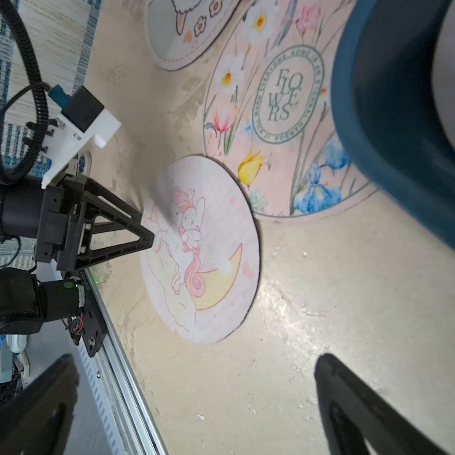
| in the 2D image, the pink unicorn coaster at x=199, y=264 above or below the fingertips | above |
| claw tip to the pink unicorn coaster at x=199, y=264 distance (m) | 0.169 |
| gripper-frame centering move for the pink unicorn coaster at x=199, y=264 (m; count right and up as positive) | (0.001, -0.062) |
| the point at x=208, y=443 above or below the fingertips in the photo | below |
